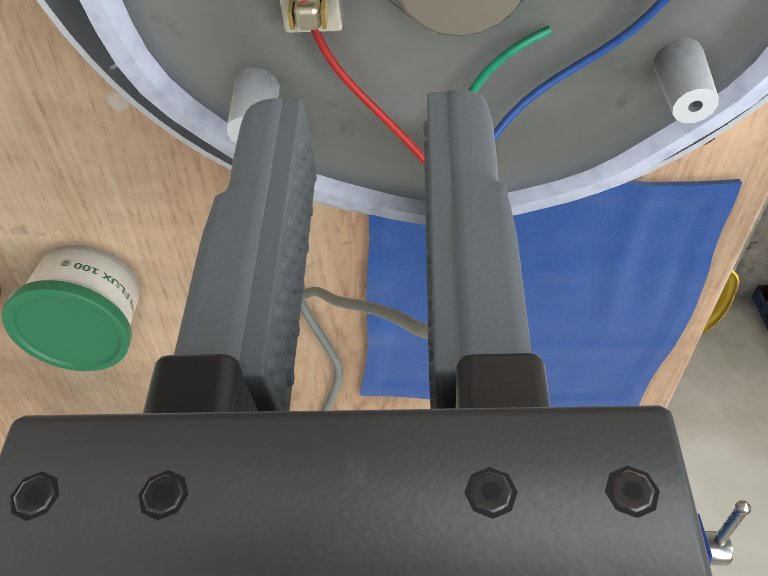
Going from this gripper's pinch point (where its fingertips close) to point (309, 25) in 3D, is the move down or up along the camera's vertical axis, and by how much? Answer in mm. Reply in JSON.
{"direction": "up", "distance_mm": 41}

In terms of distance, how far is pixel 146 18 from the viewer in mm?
200

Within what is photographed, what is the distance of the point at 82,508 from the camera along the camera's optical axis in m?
0.068

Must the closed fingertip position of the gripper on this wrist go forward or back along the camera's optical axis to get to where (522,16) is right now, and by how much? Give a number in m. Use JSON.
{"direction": "forward", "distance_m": 0.071}

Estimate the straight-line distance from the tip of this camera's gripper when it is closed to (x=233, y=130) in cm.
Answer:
9.0

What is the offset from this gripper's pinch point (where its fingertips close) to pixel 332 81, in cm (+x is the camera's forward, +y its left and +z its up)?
(9.0, 1.3, 3.5)

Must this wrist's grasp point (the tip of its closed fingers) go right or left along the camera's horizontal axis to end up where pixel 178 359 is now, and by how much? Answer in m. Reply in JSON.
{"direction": "left", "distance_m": 0.022}

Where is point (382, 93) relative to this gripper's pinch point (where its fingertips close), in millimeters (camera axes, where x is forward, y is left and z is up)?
(93, -2, 33)

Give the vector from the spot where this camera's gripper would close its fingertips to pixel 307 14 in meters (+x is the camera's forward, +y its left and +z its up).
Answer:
(0.055, 0.017, 0.043)

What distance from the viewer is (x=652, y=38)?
202 millimetres

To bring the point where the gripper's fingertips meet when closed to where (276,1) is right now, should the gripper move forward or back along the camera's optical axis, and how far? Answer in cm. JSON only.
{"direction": "forward", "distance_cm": 6.9}

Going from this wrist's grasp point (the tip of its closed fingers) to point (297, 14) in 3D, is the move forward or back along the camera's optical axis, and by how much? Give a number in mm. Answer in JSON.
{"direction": "forward", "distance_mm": 56}

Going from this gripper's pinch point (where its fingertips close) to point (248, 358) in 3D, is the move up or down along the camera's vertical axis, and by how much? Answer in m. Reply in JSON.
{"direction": "down", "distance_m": 0.037}

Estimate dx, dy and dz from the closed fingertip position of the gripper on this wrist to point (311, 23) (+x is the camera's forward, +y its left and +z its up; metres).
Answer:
(0.057, 0.016, 0.041)

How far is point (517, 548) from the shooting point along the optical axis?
0.063 meters

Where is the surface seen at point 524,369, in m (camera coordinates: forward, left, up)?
(0.084, -0.017, -0.010)

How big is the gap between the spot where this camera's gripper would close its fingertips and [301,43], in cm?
9.3
